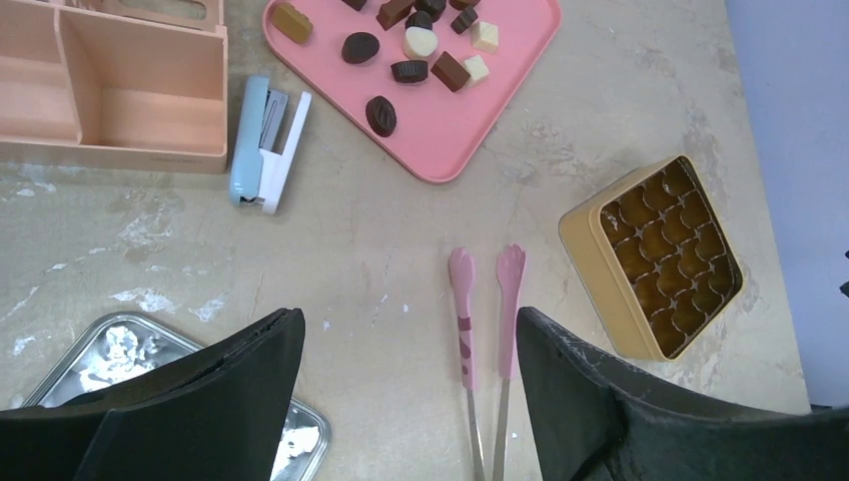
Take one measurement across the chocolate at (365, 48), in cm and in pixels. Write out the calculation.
Actual span ≈ 3.4 cm
Endpoints: (342, 48), (378, 48)
Apparent span = 378 − 342 = 36 px
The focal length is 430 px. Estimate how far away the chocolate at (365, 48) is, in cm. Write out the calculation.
Depth = focal length × actual span ÷ apparent span = 430 × 3.4 ÷ 36 = 40.6 cm
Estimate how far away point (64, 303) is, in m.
0.282
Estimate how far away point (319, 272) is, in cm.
35.6
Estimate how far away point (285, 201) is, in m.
0.353
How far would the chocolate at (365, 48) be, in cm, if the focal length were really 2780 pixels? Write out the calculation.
Depth = focal length × actual span ÷ apparent span = 2780 × 3.4 ÷ 36 = 262.6 cm
